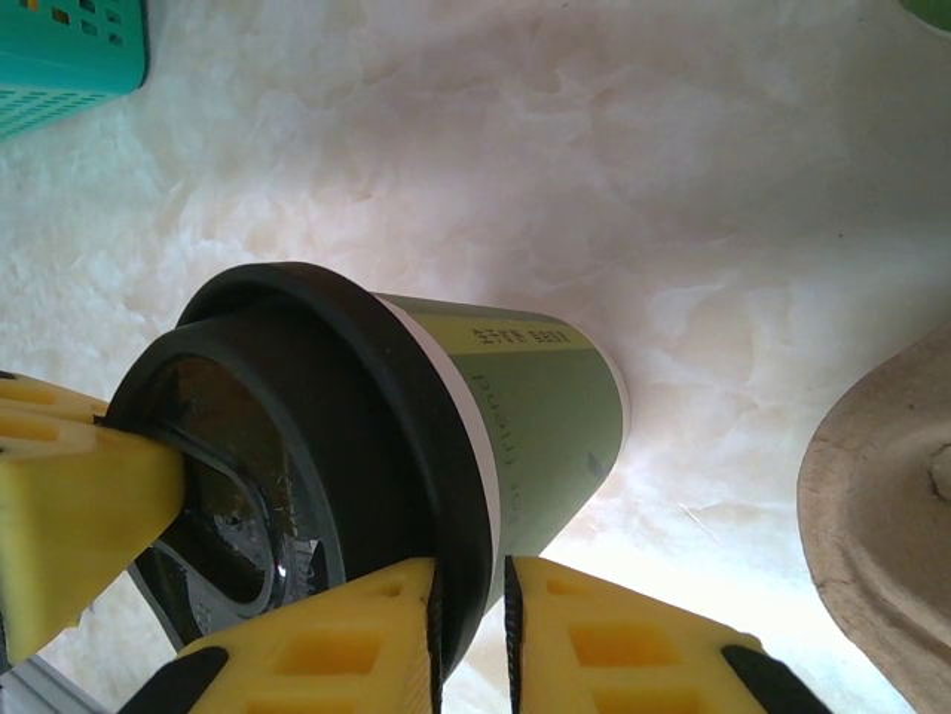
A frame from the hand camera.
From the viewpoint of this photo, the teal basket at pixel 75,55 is 27.4 centimeters away.
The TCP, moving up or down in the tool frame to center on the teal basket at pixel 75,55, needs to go 8.4 centimeters up.
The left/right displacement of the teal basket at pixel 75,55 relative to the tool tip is 19.0 centimeters left.
